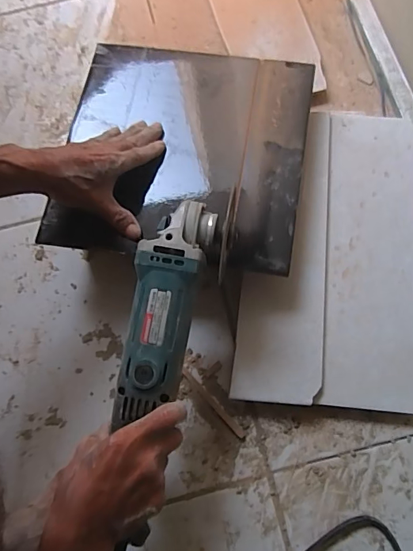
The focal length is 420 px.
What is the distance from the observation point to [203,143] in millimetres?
535

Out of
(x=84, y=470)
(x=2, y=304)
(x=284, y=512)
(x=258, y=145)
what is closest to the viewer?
(x=84, y=470)

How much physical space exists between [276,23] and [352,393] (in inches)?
22.95

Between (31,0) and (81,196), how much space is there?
52.2 centimetres

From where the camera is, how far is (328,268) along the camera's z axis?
0.515m

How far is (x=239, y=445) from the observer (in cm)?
48.2

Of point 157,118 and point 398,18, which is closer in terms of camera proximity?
point 157,118

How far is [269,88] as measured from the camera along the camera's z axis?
54.9 centimetres

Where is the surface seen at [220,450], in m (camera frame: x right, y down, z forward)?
(0.019, 0.210, 0.483)

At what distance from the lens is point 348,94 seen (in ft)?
2.066

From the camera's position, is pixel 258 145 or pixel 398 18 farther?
pixel 398 18

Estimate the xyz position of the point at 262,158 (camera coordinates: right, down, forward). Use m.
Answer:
(0.073, -0.142, 0.514)

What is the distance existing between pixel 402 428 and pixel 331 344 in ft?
0.422

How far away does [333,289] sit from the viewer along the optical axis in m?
0.507

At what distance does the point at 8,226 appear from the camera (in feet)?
2.039

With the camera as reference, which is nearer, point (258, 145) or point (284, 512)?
point (284, 512)

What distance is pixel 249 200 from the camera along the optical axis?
1.638 ft

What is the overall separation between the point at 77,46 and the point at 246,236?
18.97 inches

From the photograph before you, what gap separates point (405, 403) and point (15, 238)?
21.84 inches

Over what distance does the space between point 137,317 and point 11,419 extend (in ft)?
0.875

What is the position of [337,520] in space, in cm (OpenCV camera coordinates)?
(15.0, 27.9, 44.4)

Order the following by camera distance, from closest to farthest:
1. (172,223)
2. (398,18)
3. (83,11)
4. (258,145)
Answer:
1. (172,223)
2. (258,145)
3. (398,18)
4. (83,11)

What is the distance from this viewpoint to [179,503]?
472mm
